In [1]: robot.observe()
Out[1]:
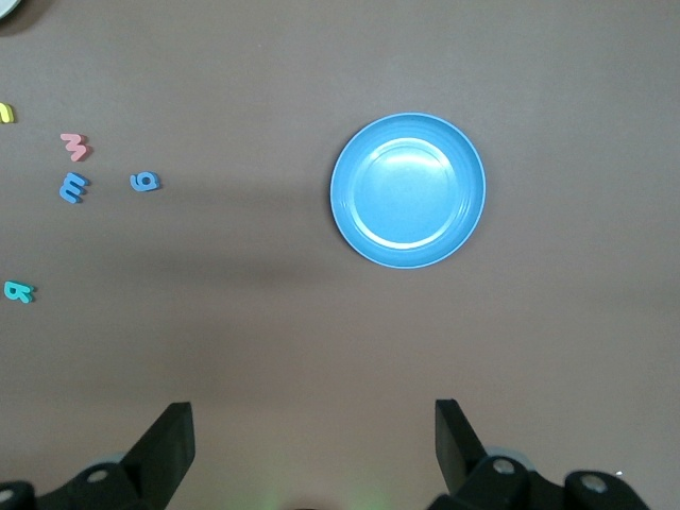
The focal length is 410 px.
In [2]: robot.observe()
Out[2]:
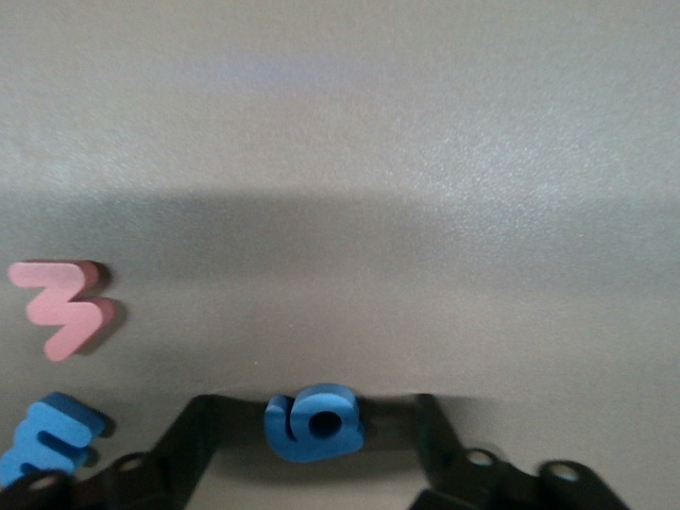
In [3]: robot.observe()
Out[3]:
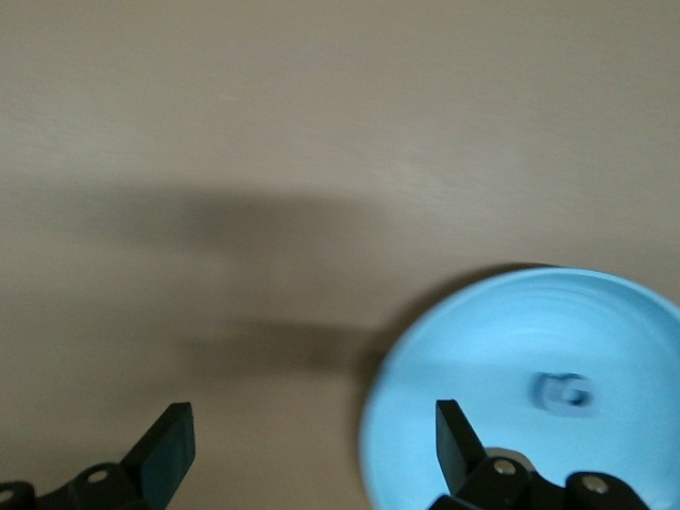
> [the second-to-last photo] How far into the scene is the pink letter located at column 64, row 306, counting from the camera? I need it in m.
roughly 0.137 meters
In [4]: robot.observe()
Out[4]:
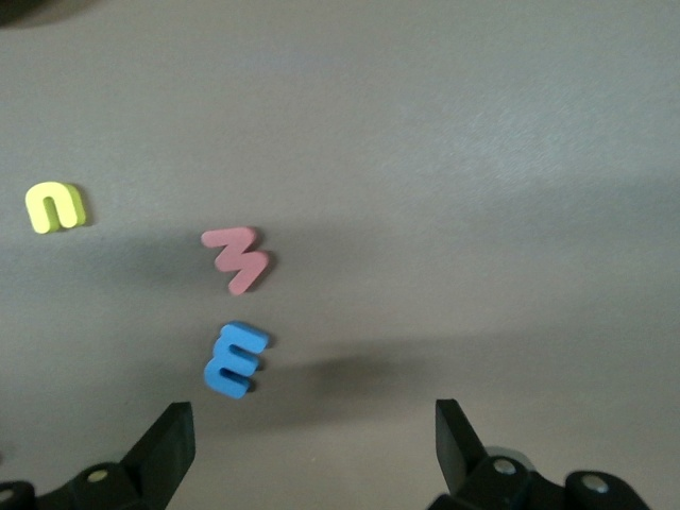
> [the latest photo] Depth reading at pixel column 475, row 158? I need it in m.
roughly 0.206 meters
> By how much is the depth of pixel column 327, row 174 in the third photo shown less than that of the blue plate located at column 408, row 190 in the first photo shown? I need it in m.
0.310 meters
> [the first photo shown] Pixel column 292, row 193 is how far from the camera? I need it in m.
roughly 0.547 meters
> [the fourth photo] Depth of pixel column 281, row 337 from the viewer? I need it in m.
roughly 0.219 meters
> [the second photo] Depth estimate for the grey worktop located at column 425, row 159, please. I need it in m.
roughly 0.136 meters
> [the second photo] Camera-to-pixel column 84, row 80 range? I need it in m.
roughly 0.135 meters
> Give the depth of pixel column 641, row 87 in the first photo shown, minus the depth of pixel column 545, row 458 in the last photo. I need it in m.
0.289 meters
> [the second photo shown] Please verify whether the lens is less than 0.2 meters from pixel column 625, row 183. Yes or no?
yes
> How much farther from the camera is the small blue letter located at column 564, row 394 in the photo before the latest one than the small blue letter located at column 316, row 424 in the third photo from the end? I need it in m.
0.087 meters
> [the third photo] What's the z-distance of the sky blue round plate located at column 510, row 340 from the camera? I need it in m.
roughly 0.233 meters
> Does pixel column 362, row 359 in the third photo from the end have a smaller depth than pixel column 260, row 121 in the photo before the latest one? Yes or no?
yes
